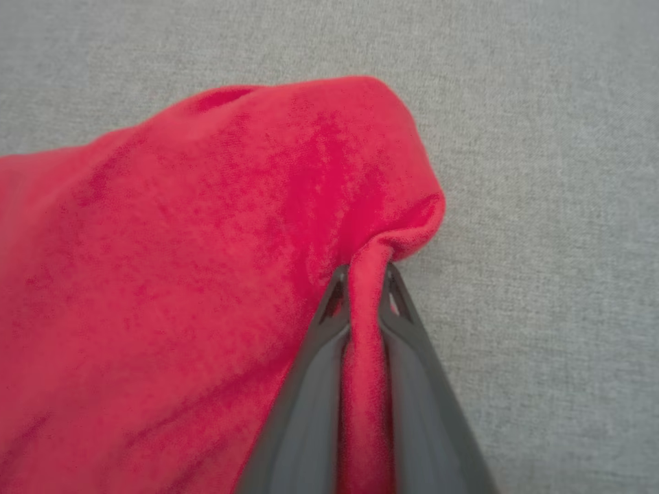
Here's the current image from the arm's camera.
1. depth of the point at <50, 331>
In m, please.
0.112 metres.
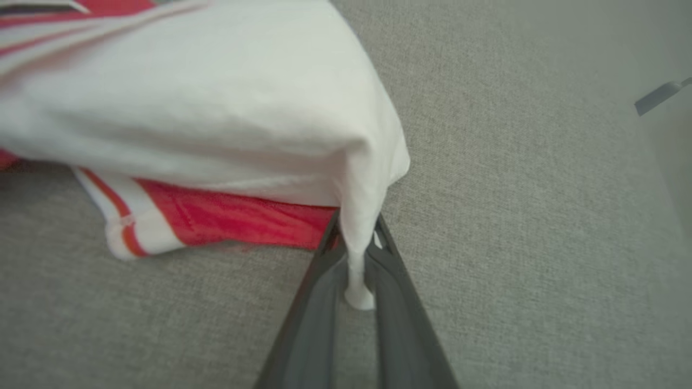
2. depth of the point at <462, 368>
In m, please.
0.097 metres.
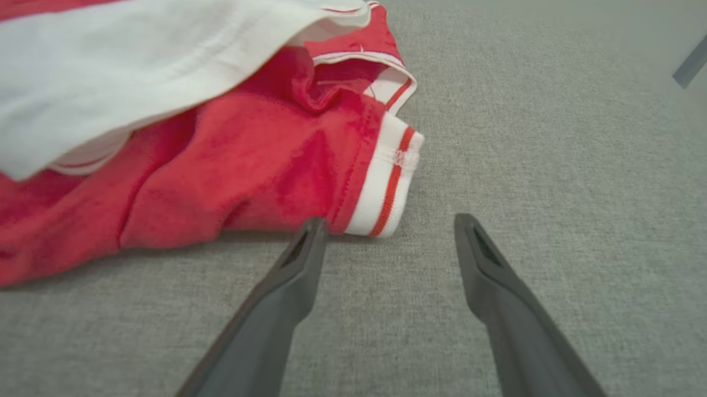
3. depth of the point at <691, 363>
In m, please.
0.101 metres.
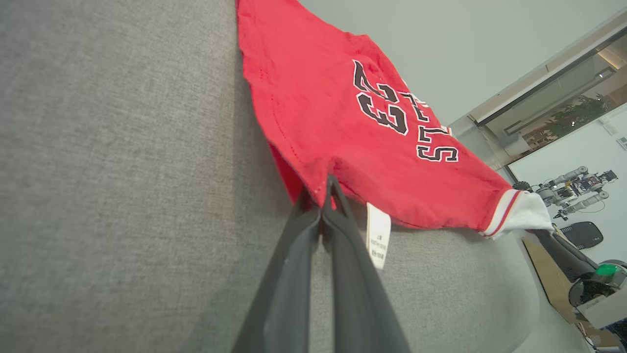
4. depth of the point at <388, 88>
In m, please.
0.330 metres.
